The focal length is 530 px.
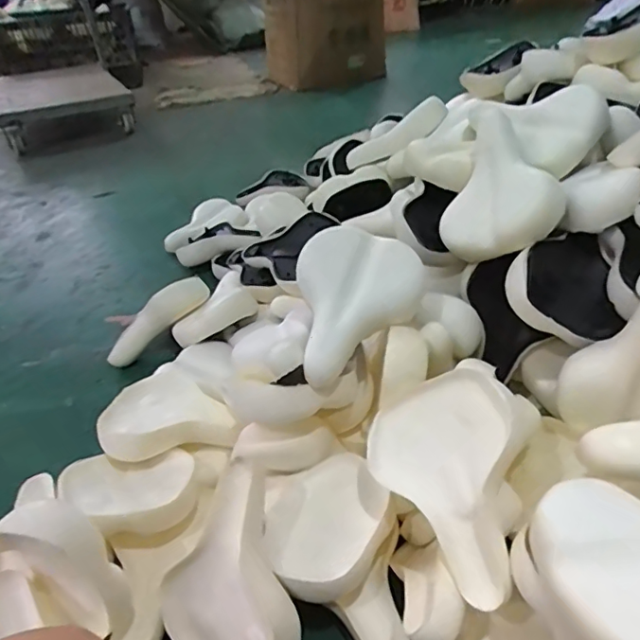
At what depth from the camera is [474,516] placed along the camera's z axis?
602 millimetres

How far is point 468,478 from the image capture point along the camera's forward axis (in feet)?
2.024

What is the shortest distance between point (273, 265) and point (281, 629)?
0.723 m

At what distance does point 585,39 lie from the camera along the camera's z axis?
107.6cm

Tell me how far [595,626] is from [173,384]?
2.453ft

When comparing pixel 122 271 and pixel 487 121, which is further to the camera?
pixel 122 271

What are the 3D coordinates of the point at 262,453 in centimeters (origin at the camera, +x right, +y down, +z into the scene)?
(-8.3, 19.3, 77.1)

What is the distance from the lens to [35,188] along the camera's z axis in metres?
2.222

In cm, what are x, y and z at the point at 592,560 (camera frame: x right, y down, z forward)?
(24.2, 21.3, 47.3)

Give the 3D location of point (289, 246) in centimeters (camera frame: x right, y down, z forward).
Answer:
(-6.9, -16.5, 119.7)

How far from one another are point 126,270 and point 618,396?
1336mm

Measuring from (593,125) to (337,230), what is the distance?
45.5 cm

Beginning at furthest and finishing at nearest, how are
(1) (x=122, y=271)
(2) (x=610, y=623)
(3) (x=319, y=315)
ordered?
(1) (x=122, y=271) → (3) (x=319, y=315) → (2) (x=610, y=623)

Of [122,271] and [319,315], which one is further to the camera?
[122,271]

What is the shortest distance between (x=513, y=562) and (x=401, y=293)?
0.381 meters

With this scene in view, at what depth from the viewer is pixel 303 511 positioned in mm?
735

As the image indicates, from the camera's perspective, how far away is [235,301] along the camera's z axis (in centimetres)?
115.8

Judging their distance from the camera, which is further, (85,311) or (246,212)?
(246,212)

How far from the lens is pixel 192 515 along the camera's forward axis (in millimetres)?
785

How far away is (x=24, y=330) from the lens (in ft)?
4.404

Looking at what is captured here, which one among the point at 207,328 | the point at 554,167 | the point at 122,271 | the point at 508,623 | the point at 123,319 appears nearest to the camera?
the point at 508,623

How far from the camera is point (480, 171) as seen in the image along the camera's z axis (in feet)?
2.855

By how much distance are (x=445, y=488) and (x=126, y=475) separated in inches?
19.33
